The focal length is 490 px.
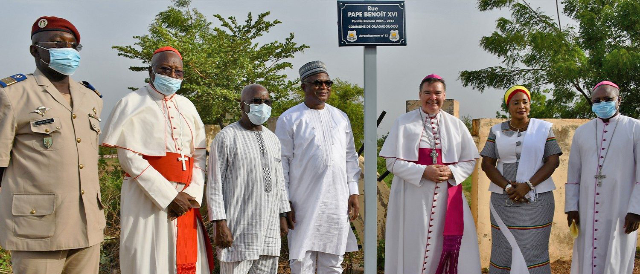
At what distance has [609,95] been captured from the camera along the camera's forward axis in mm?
4422

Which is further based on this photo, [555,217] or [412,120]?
[555,217]

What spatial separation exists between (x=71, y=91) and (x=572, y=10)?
1446cm

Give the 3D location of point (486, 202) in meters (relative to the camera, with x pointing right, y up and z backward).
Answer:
(1.99, -0.79, -5.88)

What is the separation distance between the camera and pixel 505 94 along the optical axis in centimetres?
468

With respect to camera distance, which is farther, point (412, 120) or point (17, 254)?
point (412, 120)

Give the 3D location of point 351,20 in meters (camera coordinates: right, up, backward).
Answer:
(0.25, 0.93, -3.92)

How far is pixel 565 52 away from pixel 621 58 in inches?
68.4

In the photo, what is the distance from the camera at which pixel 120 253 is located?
343 centimetres

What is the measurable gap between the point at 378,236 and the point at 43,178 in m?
3.95

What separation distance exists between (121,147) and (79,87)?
1.67ft

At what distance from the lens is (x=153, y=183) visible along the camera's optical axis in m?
3.34

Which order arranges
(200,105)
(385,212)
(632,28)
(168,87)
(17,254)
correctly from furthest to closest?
1. (632,28)
2. (200,105)
3. (385,212)
4. (168,87)
5. (17,254)

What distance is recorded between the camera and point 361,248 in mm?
6348

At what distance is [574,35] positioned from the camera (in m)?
13.7

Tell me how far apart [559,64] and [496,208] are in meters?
9.07

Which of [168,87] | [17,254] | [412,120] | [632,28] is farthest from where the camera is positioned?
[632,28]

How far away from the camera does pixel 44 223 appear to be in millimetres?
3006

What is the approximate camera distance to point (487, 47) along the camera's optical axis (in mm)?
14344

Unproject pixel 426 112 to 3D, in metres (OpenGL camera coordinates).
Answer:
(1.00, 0.23, -4.62)

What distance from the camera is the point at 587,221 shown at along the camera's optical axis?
4.46 meters

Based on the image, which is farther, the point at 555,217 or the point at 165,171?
the point at 555,217

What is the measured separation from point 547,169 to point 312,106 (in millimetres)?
2190
